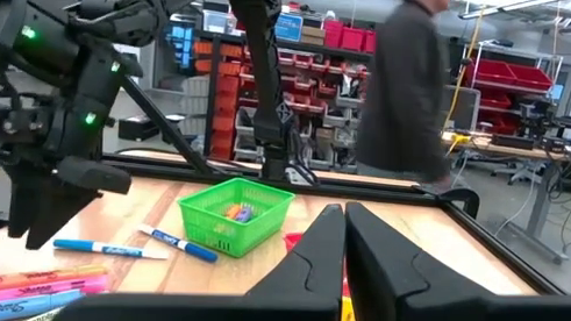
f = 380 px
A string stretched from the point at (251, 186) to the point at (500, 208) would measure 329.2 cm.
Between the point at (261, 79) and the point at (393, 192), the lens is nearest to the point at (261, 79).
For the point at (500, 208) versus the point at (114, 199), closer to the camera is the point at (114, 199).
